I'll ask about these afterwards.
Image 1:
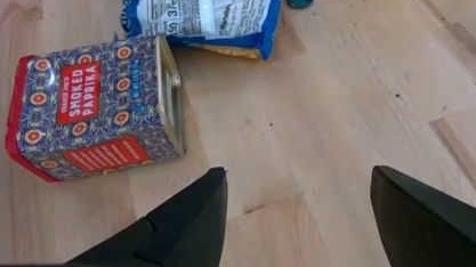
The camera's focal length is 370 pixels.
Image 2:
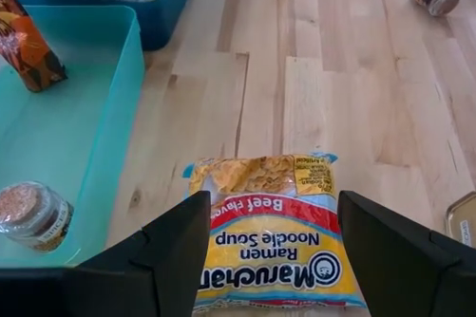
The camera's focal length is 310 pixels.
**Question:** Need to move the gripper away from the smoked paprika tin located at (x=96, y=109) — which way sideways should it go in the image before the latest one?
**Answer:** Right

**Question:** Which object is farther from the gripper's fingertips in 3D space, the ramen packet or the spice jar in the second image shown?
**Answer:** The spice jar

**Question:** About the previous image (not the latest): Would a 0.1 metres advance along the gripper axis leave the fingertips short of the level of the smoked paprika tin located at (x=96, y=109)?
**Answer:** No

